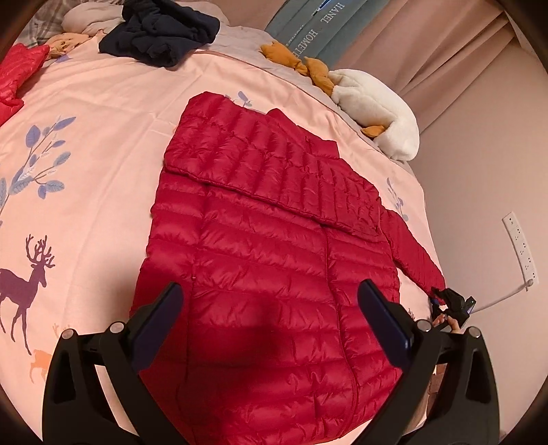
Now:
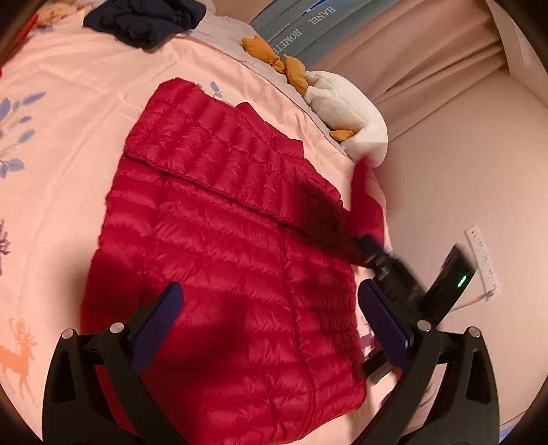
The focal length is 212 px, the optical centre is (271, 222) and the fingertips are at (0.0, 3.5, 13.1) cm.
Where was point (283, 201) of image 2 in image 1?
[324, 202]
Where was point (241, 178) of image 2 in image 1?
[281, 183]
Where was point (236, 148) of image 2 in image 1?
[273, 154]
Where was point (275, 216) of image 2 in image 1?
[317, 217]
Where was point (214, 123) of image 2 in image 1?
[249, 132]
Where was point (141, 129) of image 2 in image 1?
[178, 143]
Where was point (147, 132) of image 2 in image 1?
[185, 146]
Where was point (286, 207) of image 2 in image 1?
[327, 208]
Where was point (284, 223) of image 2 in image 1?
[326, 224]
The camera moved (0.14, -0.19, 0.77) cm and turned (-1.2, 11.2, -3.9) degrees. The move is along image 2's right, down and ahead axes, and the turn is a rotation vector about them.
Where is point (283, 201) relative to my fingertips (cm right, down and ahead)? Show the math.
Match in image 1: (324, 202)
Lens distortion: small
Corrected for the turn = (324, 202) rotated by (1.2, -11.2, 3.9) degrees = (283, 200)
Shift in y = 200 - 201 = -1 px, too small to triangulate
Estimated depth ≈ 30.2 cm
Right of the camera = (x - centre x) × depth / focal length = (283 - 271) × 30.2 / 212 = 1.7 cm
Down from the camera = (y - centre y) × depth / focal length = (201 - 222) × 30.2 / 212 = -3.0 cm
Offset = (right, down, depth) - fingertips = (1.7, -3.0, 30.2) - (0.0, 3.5, 13.1) = (1.7, -6.5, 17.1) cm
Between the fingers? no
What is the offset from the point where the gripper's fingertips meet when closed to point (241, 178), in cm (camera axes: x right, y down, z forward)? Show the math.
Match in image 1: (281, 183)
Lens distortion: small
Corrected for the turn = (281, 183) rotated by (1.2, -11.2, 3.9) degrees = (242, 177)
Shift in x = 242 - 241 = 1 px, too small to triangulate
Estimated depth ≈ 26.6 cm
Right of the camera ≈ -3.9 cm
Down from the camera ≈ -5.7 cm
Offset = (right, down, depth) - fingertips = (-3.9, -5.7, 26.6) - (0.0, 3.5, 13.1) = (-3.9, -9.2, 13.5) cm
Between the fingers? no
